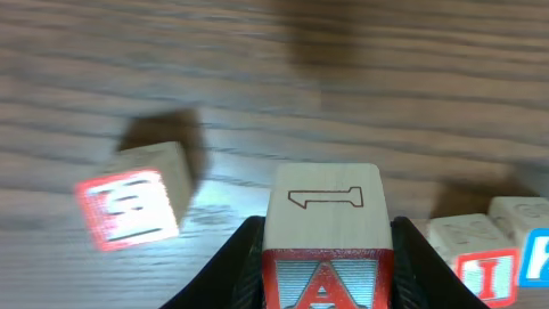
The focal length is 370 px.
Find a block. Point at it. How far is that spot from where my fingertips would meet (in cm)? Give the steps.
Where the fingertips would meet: pixel (319, 236), depth: about 9.5 cm
Block: pixel (327, 235), depth: about 8.1 cm
Forward = object depth - fingertip depth = 8.1 - 9.5 = -1.4 cm
Right of the fingertips: about 0.2 cm
Down from the fingertips: about -0.5 cm
Total distance = sqrt(forward^2 + right^2 + down^2) = sqrt((-1.4)^2 + 0.2^2 + (-0.5)^2) = 1.5 cm
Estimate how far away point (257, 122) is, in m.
0.165
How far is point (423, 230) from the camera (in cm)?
18.7
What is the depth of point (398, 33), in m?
0.163
